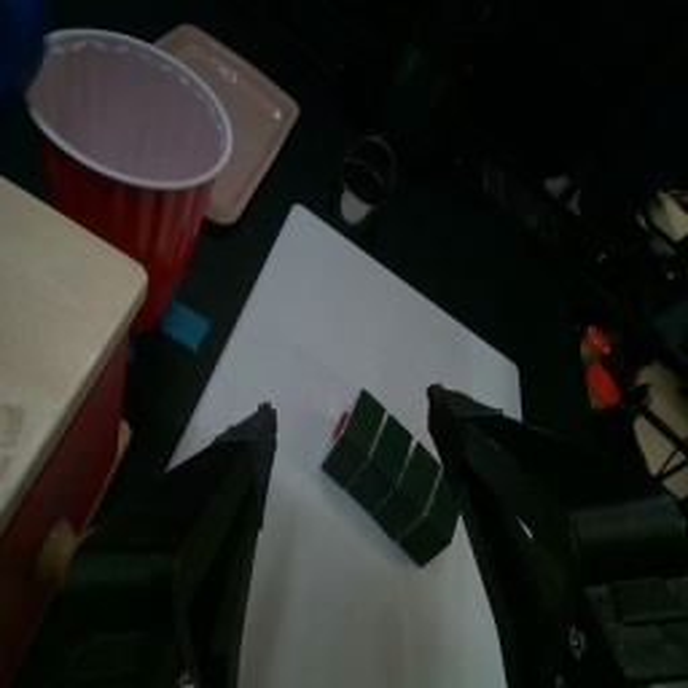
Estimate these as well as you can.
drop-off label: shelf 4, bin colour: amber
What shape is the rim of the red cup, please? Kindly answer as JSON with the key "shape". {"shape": "round"}
Going by depth from the camera, is the point at (393, 460) the nearer one relative to the spot at pixel (280, 149)? yes
I want to know how far the board at (323, 350) is from the spot at pixel (280, 149). (Unit: cm) No need to be exact. Write numbers in words. eighteen centimetres
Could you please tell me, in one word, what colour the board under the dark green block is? White
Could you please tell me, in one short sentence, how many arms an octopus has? An octopus has eight arms.
Let me know the depth of the spot at pixel (323, 627). (Unit: cm) No need to be exact. Write numbers in words. twenty-four centimetres
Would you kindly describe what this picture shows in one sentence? A gripper's two dark jaws reach towards a dark green block on a white board, with a red cup, a tray and a red box with a pale top nearby on a dark surface.
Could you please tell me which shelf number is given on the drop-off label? The drop-off label gives shelf 4.
